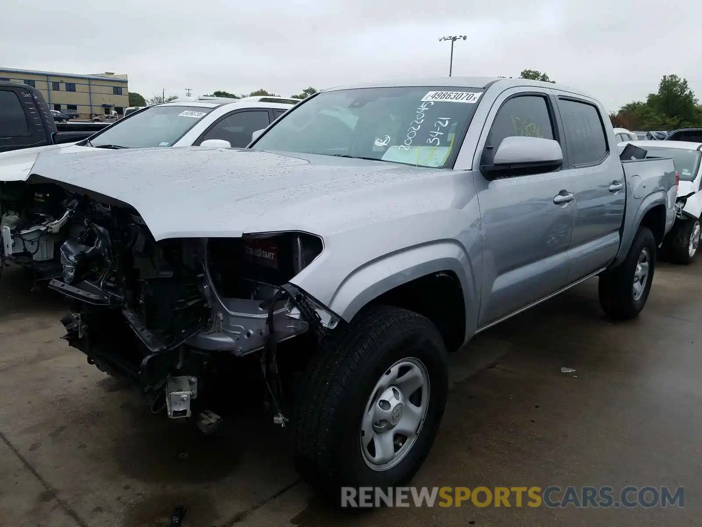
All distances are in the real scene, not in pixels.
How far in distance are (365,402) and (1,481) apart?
180 cm

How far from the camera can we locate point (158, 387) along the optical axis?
2.25 m

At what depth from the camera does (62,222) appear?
3139mm

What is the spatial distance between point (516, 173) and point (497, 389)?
150 centimetres

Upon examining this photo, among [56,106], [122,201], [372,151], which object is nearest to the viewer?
[122,201]

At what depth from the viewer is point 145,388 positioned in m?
2.28

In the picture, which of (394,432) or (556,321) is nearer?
(394,432)

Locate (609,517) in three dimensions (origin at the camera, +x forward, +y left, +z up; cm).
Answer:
(260, -116, -114)

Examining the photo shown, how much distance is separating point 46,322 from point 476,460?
372 centimetres

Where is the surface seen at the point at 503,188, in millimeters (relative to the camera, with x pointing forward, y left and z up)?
(3080, -813, 399)

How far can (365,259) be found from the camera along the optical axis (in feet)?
7.33

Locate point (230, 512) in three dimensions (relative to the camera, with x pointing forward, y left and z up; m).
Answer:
(2.54, 0.53, -1.09)

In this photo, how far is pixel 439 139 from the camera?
3.12 m

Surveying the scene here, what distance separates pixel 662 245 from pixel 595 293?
2.53 metres

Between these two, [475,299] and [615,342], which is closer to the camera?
[475,299]

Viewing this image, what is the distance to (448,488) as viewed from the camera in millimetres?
2762

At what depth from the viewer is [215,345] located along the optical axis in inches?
86.7

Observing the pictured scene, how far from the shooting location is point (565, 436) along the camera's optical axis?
129 inches

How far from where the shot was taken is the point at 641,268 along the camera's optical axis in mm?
5234

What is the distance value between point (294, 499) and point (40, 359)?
2.44 meters

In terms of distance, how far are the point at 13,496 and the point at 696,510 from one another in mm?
3099

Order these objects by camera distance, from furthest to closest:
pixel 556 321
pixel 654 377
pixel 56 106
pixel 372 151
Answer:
pixel 56 106
pixel 556 321
pixel 654 377
pixel 372 151

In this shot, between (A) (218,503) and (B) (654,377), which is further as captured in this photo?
(B) (654,377)
